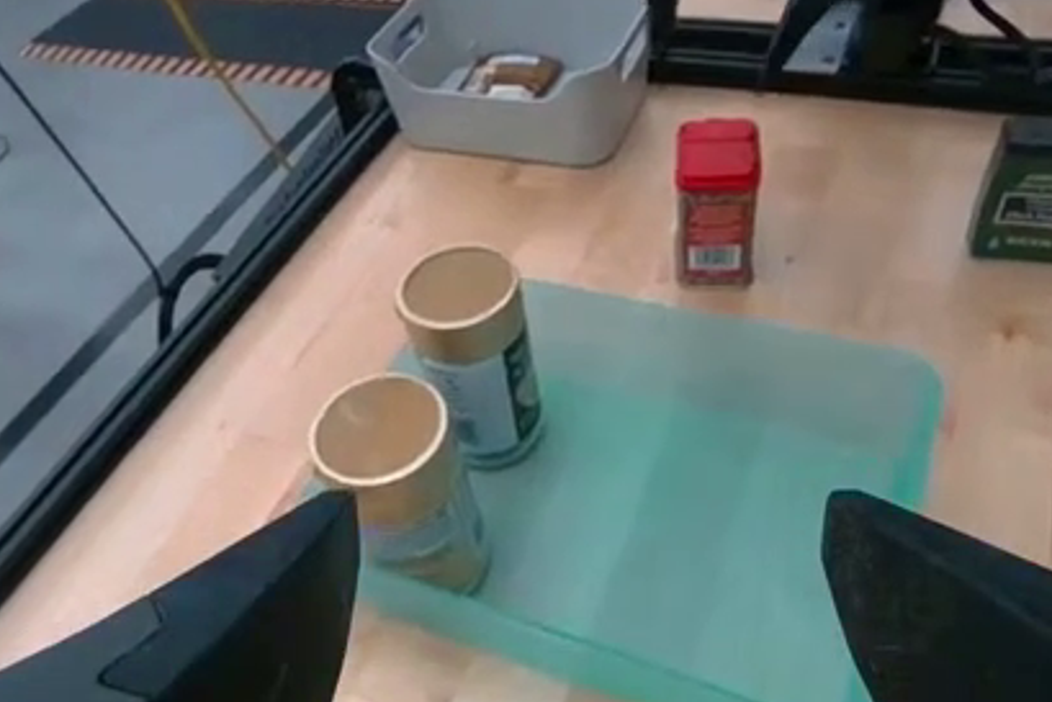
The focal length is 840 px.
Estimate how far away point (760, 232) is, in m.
0.549
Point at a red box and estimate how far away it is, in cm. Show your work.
Position in the image: (716, 178)
Endpoints: (718, 119), (718, 284)
Span in pixels = 284 - 119 = 165 px
True span ≈ 9.7 cm
Distance = focal length × true span / span in pixels = 840 × 9.7 / 165 = 49.4 cm
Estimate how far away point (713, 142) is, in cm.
48.4
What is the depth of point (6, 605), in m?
0.441
